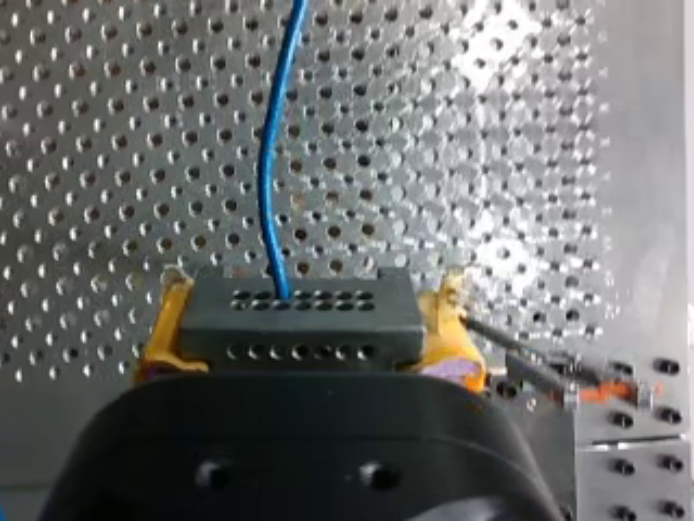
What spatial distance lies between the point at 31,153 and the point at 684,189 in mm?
382

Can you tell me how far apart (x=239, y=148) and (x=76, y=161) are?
9.4 centimetres

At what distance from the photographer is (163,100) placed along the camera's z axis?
367 mm

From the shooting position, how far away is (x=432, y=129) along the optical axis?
0.383 meters

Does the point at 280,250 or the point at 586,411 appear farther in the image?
the point at 586,411

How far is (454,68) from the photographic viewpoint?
0.380 m

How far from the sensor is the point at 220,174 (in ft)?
1.227

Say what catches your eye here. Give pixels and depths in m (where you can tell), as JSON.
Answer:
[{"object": "table", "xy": [5, 237], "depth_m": 0.366}, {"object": "connector", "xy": [293, 320]}]

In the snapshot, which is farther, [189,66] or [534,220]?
[534,220]

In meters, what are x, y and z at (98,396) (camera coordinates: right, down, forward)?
(-0.148, 0.081, 0.378)

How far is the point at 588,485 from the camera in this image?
1.343 feet

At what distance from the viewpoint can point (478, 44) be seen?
14.96 inches

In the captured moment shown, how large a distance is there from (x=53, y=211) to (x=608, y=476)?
36.9cm

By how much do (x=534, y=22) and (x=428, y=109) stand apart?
0.077 meters

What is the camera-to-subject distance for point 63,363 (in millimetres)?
375

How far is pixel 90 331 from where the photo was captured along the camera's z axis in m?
0.374

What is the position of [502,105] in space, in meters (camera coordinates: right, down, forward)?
(0.089, -0.090, 0.385)
